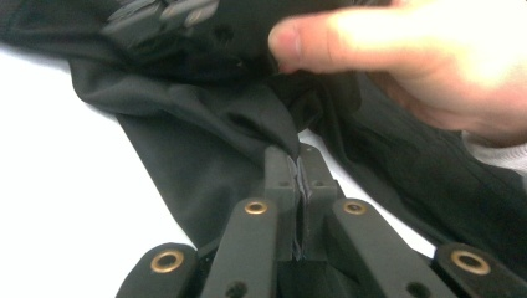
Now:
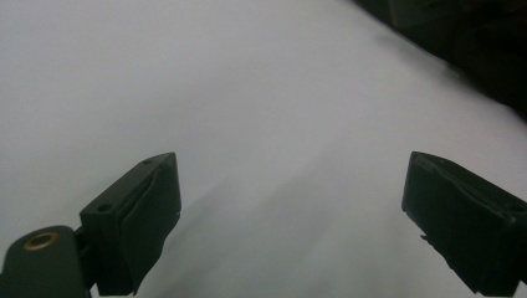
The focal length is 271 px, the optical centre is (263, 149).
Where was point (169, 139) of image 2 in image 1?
out of view
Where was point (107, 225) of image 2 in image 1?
on the gripper
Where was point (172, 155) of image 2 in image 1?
on the gripper
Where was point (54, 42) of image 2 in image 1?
out of view
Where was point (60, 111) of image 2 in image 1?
out of view
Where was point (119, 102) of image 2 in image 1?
out of view
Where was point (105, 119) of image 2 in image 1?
out of view
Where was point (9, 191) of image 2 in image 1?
out of view
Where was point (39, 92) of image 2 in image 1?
out of view
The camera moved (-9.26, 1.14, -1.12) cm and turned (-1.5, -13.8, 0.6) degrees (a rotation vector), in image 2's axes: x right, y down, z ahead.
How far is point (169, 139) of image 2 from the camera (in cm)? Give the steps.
Same point in image 1: out of view, so can't triangulate
Depth by eye ≈ 13.7 cm
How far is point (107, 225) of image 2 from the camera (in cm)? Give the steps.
Same point in image 1: it moves with the camera, so can't triangulate
Depth by eye ≈ 5.9 cm
